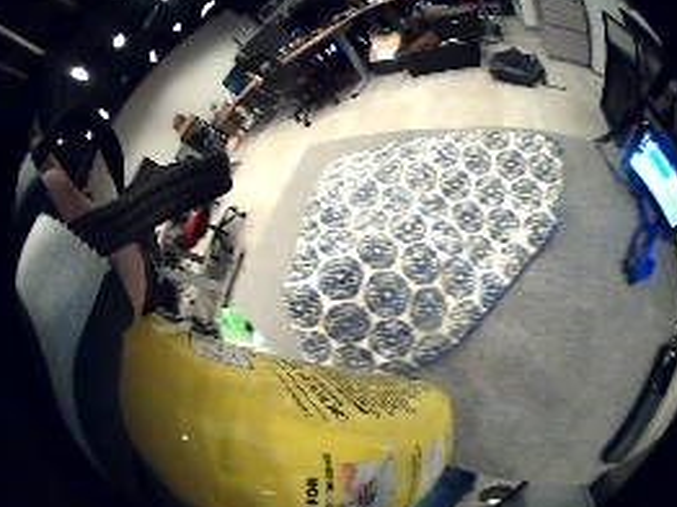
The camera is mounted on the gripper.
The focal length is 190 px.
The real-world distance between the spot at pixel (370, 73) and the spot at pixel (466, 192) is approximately 84.1 in.
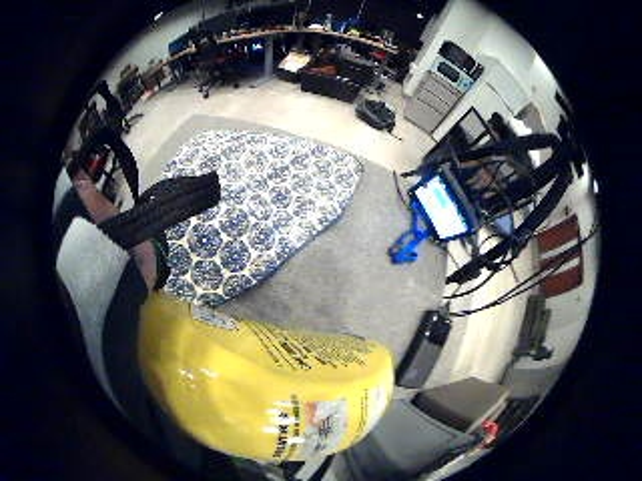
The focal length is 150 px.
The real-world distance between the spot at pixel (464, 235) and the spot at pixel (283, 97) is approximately 67.5 in.
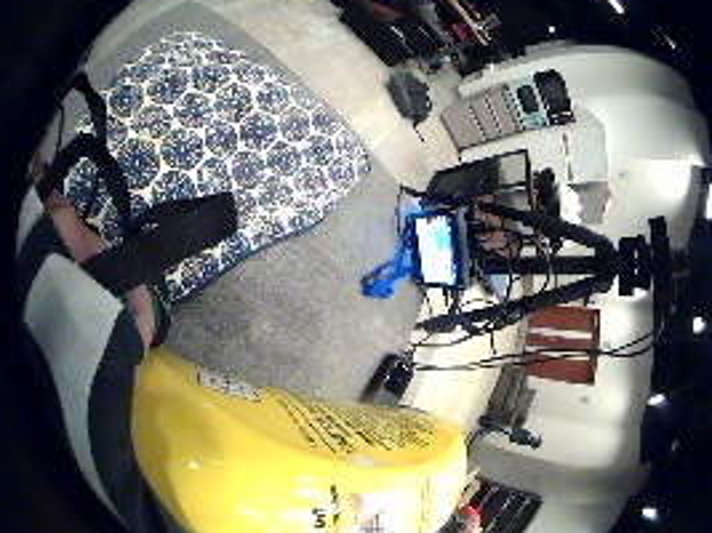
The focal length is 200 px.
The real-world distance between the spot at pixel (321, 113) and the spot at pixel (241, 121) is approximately 3.9 in.
